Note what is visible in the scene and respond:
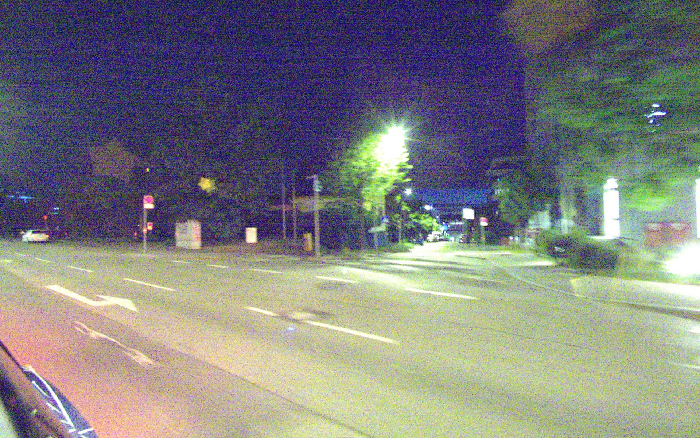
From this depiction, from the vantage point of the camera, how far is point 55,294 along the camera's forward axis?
7.53m

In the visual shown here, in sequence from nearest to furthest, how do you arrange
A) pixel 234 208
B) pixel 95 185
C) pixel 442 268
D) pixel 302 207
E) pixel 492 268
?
pixel 442 268
pixel 492 268
pixel 234 208
pixel 95 185
pixel 302 207

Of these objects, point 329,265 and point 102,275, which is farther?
point 329,265

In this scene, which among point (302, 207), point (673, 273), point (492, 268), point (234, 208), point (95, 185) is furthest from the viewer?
point (302, 207)

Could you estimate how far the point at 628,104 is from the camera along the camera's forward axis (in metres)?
6.84

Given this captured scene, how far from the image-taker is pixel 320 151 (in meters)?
23.8

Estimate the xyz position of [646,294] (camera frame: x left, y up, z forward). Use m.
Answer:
(-5.51, -1.36, 6.65)

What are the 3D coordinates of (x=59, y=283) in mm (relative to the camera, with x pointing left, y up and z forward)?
(7098, -1586, 9075)

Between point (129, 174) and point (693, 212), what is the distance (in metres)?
36.1

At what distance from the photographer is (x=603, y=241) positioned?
35.4 feet

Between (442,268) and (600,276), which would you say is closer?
(600,276)

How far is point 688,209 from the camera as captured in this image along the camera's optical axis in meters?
16.6

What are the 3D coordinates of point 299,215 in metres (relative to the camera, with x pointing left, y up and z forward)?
(4.29, 0.25, 34.81)

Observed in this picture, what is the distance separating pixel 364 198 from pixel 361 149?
3.17m

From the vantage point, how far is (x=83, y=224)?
1563 inches

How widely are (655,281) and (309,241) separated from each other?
2022 cm

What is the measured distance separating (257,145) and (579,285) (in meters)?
19.0

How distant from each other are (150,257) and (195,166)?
5.95 m

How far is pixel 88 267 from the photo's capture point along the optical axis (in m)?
13.0

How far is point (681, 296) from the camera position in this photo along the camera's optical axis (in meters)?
6.17

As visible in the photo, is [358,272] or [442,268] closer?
[358,272]

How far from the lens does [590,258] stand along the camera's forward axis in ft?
35.7

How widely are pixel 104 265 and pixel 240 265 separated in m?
5.32
